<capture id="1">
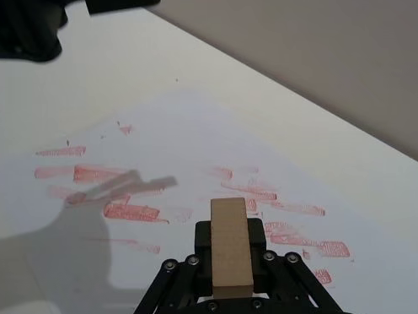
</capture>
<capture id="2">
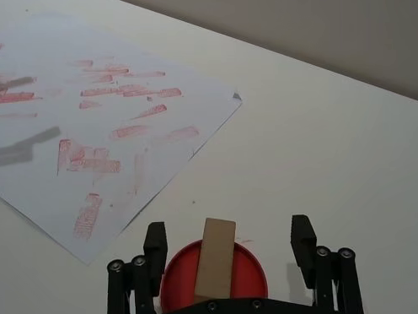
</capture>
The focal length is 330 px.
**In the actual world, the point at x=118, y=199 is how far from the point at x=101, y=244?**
Around 3.6 centimeters.

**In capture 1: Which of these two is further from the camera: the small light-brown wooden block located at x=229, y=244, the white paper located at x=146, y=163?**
The white paper.

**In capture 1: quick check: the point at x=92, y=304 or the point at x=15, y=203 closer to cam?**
The point at x=92, y=304.

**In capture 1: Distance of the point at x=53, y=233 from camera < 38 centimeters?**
Yes.

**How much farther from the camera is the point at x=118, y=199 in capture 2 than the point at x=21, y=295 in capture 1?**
4.0 centimeters.

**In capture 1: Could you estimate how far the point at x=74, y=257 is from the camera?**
Around 23.1 centimeters.

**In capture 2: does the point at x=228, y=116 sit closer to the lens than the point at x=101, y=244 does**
No.

